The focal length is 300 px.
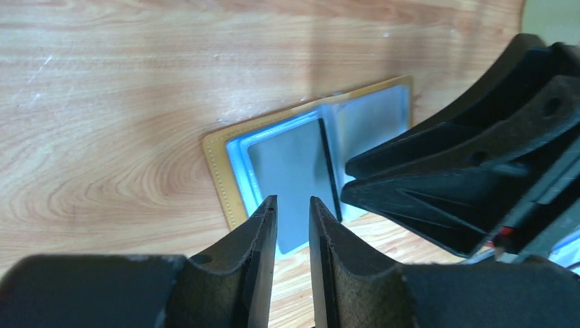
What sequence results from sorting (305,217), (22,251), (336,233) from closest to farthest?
(336,233) < (22,251) < (305,217)

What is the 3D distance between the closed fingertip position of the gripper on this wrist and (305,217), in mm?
68

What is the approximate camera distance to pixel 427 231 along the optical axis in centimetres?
17.3

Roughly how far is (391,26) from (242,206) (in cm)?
15.9

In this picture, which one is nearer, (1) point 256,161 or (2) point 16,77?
(2) point 16,77

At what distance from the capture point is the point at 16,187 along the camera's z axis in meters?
0.136

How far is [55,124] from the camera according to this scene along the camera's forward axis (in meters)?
0.135

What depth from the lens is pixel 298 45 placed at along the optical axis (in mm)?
177

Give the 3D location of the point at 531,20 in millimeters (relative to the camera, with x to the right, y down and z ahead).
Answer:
(207, -128, 256)

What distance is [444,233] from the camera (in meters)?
0.170

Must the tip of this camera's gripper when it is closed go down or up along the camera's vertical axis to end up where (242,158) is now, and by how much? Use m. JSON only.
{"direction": "up", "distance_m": 0.022}

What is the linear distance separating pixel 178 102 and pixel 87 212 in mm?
75

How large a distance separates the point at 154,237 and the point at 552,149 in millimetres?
201

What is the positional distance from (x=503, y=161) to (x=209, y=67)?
0.484 feet

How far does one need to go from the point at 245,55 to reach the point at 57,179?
0.114 m

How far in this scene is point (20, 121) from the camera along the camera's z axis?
0.424 feet

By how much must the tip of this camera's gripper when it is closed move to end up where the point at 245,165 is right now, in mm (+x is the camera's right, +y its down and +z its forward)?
(-29, -19, 35)

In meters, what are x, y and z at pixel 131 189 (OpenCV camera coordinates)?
(-0.089, 0.012, 0.160)

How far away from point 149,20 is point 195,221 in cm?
11.3

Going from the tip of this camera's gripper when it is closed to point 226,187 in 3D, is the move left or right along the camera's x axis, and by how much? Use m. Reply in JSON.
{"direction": "left", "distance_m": 0.042}

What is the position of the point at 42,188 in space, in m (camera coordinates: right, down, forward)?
(-0.122, 0.011, 0.141)

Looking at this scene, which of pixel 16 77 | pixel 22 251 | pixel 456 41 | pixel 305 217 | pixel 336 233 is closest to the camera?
pixel 336 233

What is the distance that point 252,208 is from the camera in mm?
194

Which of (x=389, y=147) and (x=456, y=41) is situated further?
(x=456, y=41)

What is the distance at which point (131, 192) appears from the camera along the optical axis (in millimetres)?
161

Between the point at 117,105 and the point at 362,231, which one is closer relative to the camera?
the point at 117,105

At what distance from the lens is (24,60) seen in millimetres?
124
